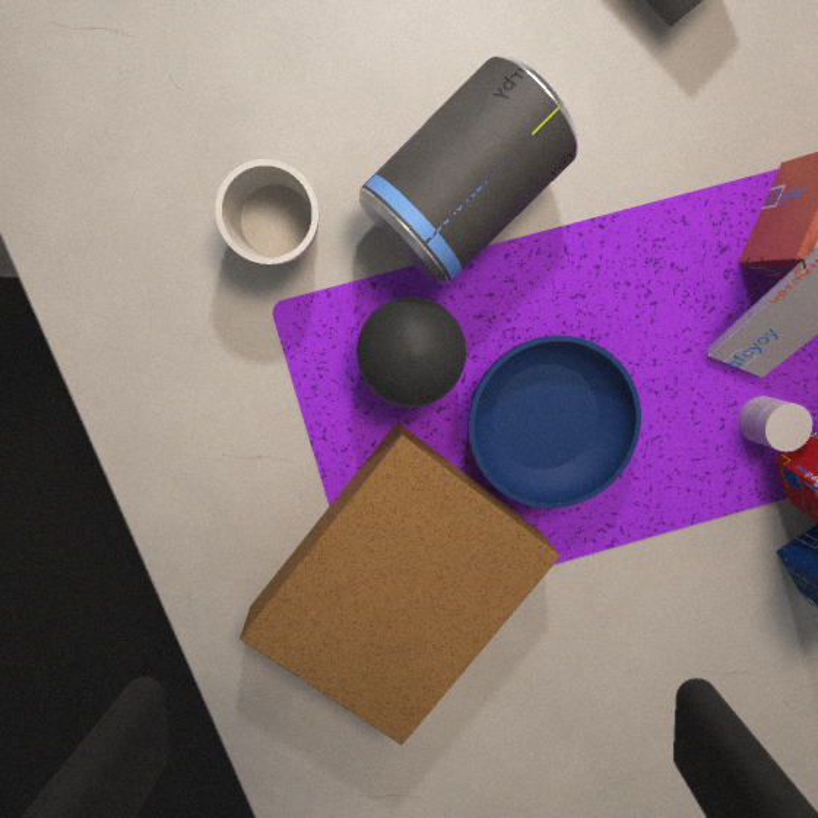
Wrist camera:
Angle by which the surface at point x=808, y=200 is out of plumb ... 0 deg
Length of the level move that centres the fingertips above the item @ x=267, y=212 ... 143 mm
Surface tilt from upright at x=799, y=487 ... 0 deg
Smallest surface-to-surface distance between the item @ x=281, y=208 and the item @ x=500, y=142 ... 24 mm
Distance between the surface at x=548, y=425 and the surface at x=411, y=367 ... 124 mm
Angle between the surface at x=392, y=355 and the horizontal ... 25 deg
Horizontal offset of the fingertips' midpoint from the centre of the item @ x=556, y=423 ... 116 mm
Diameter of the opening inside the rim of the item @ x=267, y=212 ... 49 mm
